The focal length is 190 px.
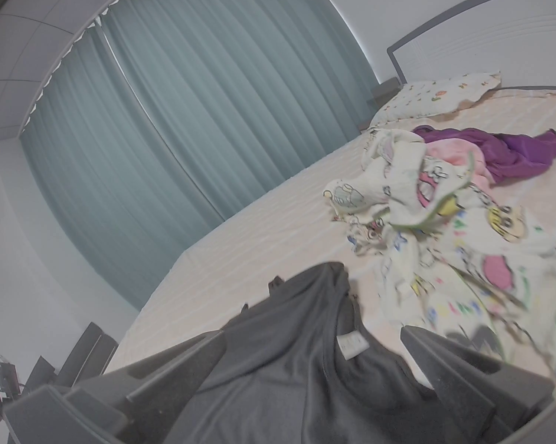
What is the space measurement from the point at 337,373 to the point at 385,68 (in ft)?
5.850

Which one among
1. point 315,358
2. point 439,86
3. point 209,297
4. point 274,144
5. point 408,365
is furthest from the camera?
point 274,144

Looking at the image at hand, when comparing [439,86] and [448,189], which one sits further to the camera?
[439,86]

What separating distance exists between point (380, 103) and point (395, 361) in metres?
1.692

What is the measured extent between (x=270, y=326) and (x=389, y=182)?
221 mm

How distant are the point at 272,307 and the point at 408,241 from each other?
193 mm

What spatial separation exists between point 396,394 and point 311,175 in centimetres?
87.0

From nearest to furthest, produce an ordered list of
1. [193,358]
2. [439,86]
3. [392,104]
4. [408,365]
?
[193,358]
[408,365]
[439,86]
[392,104]

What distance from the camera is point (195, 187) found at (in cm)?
153.0

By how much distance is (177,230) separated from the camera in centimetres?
166.7

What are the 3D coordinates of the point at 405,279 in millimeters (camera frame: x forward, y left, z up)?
(148, -116, -53)

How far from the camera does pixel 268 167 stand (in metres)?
1.499

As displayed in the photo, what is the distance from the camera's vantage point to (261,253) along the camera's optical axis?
484 millimetres

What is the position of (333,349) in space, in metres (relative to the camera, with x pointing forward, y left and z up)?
(0.141, -0.045, -0.110)

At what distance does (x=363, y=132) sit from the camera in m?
1.401

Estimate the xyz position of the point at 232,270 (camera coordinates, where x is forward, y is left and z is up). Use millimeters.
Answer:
(507, 123, -128)

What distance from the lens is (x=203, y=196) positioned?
1.562 m

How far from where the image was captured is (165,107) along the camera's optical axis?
1.294 meters

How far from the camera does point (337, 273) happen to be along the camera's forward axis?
22.3 centimetres

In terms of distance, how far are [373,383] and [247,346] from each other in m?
0.165

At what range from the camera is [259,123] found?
1.385m

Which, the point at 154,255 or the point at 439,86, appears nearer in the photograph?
the point at 439,86

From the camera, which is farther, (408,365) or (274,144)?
(274,144)
